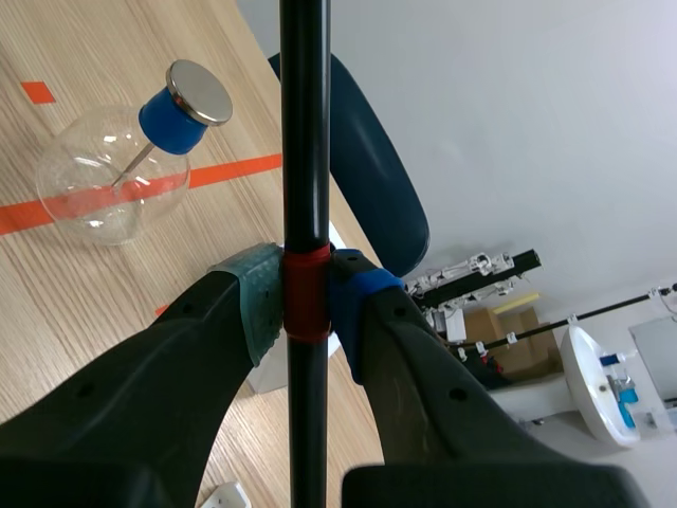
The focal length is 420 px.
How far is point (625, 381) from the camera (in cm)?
212.0
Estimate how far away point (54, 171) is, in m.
0.281
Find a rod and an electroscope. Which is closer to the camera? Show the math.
Rod: at (305, 127), depth ≈ 10.6 cm
Electroscope: at (128, 159), depth ≈ 27.6 cm
Compare the depths: 10.6 < 27.6
Closer to the camera: rod
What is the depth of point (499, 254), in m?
1.825
